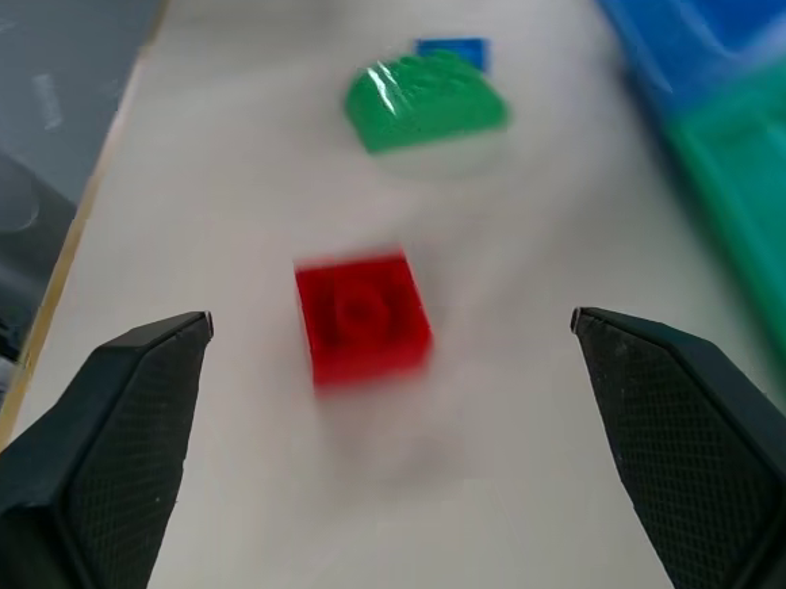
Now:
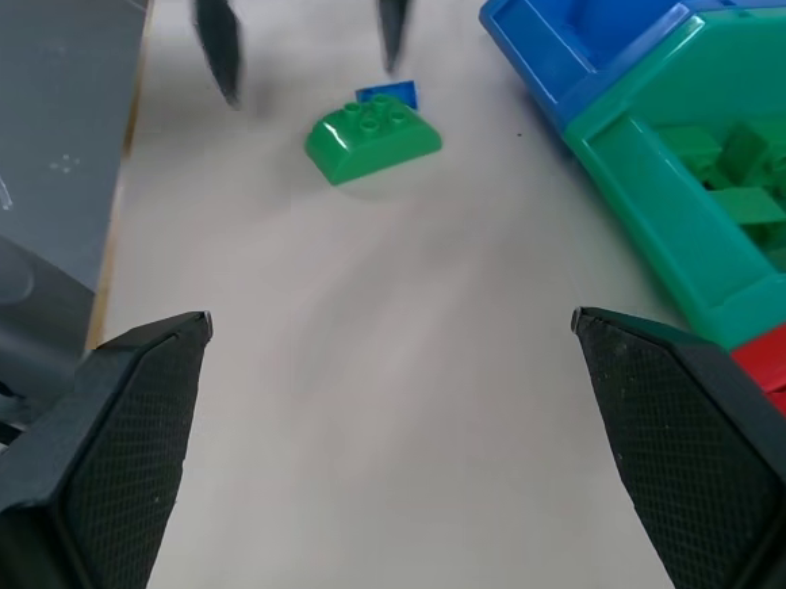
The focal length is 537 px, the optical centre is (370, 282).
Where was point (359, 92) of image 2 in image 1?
[417, 43]
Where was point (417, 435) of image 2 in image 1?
[422, 494]
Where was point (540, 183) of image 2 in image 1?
[624, 185]
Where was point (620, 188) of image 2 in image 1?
[736, 210]
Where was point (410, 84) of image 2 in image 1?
[482, 42]
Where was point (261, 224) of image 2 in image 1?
[277, 189]
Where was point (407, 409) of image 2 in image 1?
[416, 457]
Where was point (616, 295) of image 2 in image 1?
hidden
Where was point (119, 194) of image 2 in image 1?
[117, 130]
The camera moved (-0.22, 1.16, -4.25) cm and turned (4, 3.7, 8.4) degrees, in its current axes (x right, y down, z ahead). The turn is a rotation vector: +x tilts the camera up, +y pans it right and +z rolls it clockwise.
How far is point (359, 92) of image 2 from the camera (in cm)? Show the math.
In image 1: (417, 43)
Lens distortion: small
Corrected for the turn = (417, 43) rotated by (-4, -3.7, -8.4) degrees = (350, 85)
Parallax in x = 350 - 359 = -9 px, too small to triangulate
Depth ~ 27.8 cm
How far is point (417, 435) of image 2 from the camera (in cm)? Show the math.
In image 1: (422, 494)
Lens distortion: small
Corrected for the turn = (422, 494) rotated by (-4, -3.7, -8.4) degrees = (422, 529)
Parallax in y = 529 - 435 = 94 px
Pixels from centre = 529 - 282 = 247 px
Depth = (focal length * move down - pixels from centre * move ahead) / parallax = (537 * 1.16 - 247 * (-4.25)) / 94 = (622.92 - (-1049.75)) / 94 = 1672.67 / 94 = 17.8 cm
